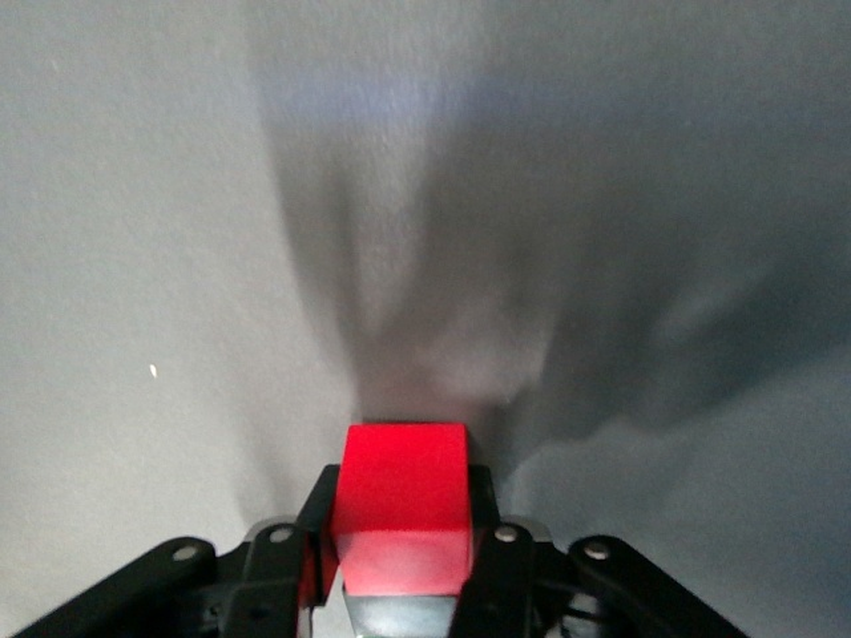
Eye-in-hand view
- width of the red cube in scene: 1.4 inches
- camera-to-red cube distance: 5.2 inches
